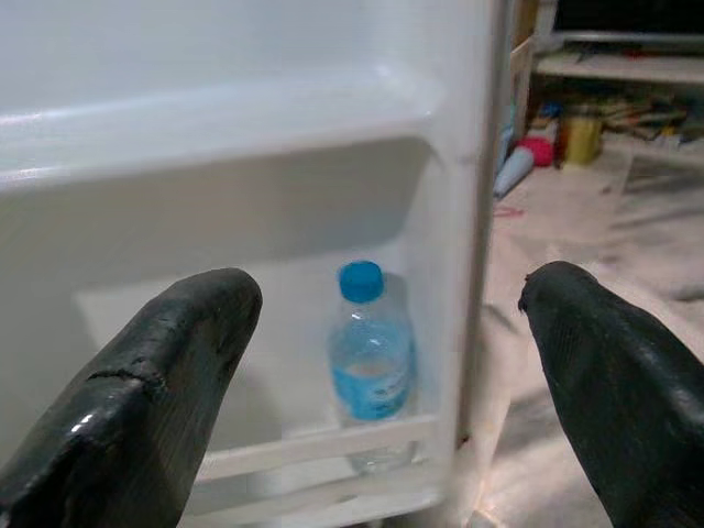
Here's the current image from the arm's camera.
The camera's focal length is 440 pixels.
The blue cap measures 2.9 centimetres across.
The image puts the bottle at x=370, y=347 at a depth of 31.5 centimetres.
